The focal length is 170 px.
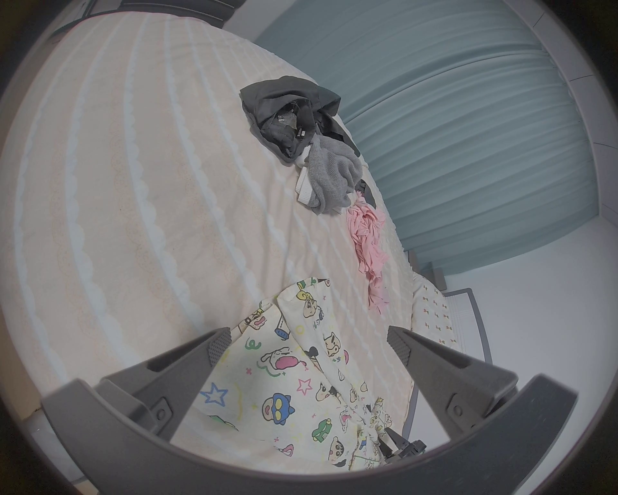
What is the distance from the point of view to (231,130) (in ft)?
0.791

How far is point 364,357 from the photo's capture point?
35.1cm

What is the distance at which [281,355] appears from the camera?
0.606ft

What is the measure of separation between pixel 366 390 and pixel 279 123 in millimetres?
599

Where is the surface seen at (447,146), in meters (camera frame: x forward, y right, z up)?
(0.921, 1.078, 0.776)

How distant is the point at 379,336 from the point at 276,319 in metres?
0.398

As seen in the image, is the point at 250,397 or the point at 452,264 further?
the point at 452,264

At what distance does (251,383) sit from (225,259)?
143 mm

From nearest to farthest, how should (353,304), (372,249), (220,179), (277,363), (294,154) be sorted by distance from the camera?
(277,363)
(220,179)
(294,154)
(353,304)
(372,249)

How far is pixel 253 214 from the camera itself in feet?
0.762

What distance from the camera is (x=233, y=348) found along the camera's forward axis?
0.500 ft

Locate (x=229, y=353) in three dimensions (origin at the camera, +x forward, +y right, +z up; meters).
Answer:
(0.145, -0.081, -0.109)

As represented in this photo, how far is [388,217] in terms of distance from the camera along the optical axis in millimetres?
1074

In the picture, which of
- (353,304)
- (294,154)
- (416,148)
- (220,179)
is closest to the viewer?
(220,179)

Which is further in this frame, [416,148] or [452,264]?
[452,264]

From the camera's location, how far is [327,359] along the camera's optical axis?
210mm

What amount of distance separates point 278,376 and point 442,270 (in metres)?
1.800

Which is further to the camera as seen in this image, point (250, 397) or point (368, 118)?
point (368, 118)

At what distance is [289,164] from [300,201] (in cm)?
9.3

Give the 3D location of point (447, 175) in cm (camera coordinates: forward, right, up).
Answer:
(101.8, 110.4, 57.2)

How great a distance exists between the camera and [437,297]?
958mm

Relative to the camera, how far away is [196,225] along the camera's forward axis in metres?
0.168

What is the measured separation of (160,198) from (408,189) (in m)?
1.540
